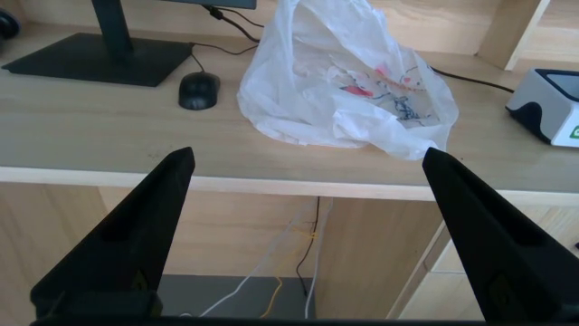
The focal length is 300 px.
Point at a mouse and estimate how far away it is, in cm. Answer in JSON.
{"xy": [199, 88], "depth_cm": 39.1}
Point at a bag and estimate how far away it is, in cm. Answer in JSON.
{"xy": [347, 77], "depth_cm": 50.4}
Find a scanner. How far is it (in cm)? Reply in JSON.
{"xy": [547, 103], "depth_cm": 39.0}
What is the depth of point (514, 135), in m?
0.401
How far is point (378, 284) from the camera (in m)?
0.551
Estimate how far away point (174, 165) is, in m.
0.112
